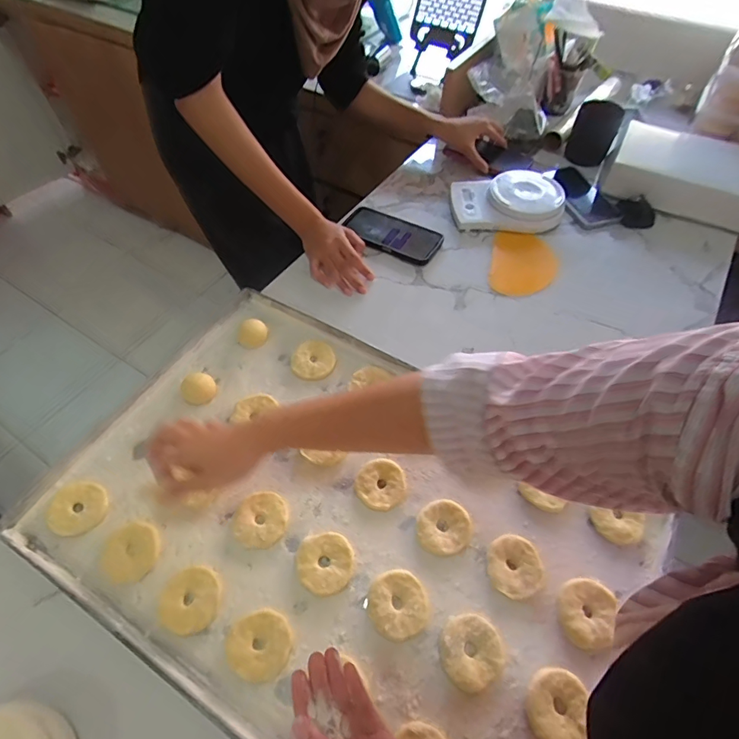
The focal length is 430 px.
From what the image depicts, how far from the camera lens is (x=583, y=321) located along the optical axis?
63.5cm

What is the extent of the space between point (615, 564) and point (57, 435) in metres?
1.578

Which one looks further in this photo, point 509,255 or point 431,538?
point 509,255

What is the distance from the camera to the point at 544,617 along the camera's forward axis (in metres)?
0.421

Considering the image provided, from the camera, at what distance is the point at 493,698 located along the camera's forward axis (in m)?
0.387

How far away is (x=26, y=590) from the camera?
44.5 cm

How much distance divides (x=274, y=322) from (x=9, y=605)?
0.431 metres

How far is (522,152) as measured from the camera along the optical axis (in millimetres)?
854

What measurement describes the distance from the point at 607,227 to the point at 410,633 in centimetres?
68.9

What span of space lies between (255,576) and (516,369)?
33.1 centimetres

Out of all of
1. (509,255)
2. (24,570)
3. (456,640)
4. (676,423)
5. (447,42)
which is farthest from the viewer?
(447,42)

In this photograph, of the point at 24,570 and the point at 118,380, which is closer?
the point at 24,570

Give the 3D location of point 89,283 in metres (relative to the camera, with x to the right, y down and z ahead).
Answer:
(-1.166, -0.357, 1.807)

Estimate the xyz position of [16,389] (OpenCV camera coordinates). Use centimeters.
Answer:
(-122.5, 6.9, 150.2)

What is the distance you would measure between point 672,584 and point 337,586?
290 millimetres

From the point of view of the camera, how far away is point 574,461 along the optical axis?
285mm

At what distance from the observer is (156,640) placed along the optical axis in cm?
41.5

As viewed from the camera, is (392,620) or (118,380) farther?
(118,380)

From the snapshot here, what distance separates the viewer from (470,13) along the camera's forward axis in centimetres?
103.8

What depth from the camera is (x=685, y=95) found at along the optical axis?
2.906ft

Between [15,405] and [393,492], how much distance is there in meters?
1.572

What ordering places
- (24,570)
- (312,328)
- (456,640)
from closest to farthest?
(456,640) < (24,570) < (312,328)

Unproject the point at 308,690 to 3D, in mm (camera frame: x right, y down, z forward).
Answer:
(-46, 242, 327)
